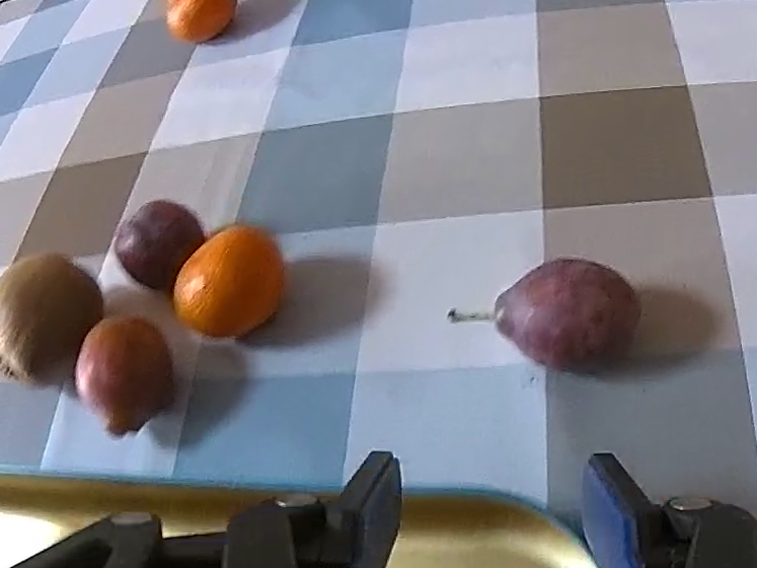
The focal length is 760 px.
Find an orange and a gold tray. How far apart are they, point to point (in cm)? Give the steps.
Orange: at (228, 280), depth ≈ 24.1 cm
Gold tray: at (17, 516), depth ≈ 22.3 cm
Offset across the image ≈ 11.8 cm
Depth offset = 24.1 - 22.3 = 1.8 cm
Total distance = √(offset across the image² + depth offset²) = √(11.8² + 1.8²) = 11.9 cm
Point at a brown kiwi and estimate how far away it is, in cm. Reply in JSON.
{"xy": [41, 315], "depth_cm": 23.7}
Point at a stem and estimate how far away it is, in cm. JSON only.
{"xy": [473, 316], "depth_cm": 25.5}
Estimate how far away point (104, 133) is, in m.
0.36
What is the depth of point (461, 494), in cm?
18.2
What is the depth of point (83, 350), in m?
0.23
